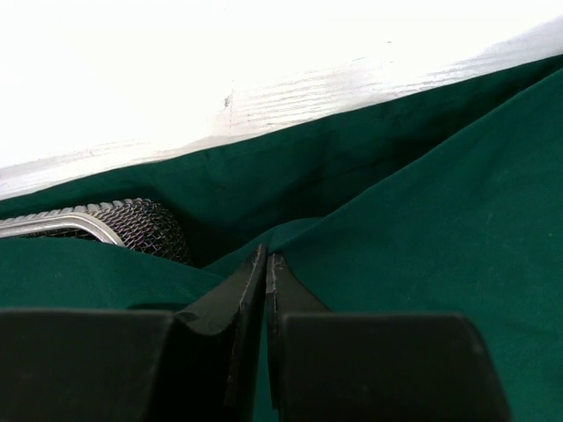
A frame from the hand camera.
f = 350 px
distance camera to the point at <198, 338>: 41 mm
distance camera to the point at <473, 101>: 168 mm
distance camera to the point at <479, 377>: 30 mm
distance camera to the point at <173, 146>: 209 mm
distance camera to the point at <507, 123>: 163 mm
